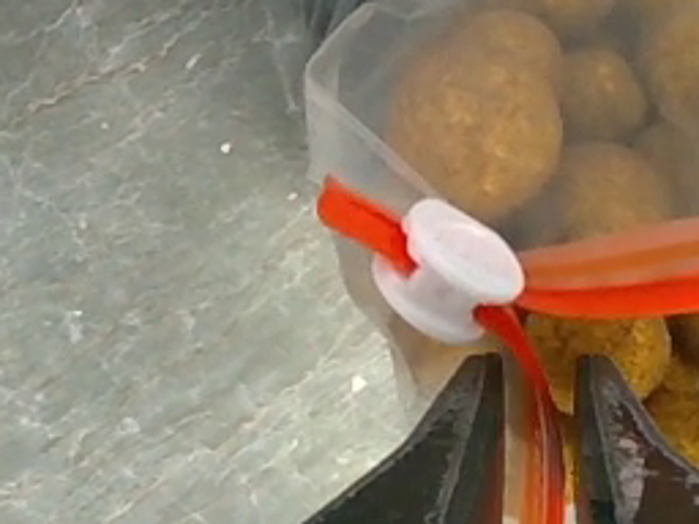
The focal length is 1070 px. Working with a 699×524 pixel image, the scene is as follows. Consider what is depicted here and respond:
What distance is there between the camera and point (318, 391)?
0.366 meters

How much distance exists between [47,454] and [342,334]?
95 mm

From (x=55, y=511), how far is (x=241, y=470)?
0.187 feet

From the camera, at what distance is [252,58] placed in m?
0.314

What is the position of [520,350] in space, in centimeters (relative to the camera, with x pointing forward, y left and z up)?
(13.2, -2.1, -1.1)

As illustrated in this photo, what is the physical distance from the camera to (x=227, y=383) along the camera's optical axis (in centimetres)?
35.3

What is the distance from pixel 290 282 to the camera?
347 mm

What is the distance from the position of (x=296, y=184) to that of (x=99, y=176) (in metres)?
0.056

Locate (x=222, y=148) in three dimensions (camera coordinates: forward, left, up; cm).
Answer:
(32.2, 3.6, 3.3)

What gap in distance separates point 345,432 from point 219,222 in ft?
0.302

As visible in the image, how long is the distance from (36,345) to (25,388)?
0.014m

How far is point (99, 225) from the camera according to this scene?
0.319m

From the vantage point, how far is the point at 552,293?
0.126 meters

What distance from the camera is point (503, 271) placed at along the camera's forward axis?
124mm

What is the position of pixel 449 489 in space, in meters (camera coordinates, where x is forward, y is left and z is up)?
(0.096, -0.009, -0.020)

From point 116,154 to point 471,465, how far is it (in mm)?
229

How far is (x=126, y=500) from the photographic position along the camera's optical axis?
35.8cm

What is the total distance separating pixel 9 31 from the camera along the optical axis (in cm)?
29.2
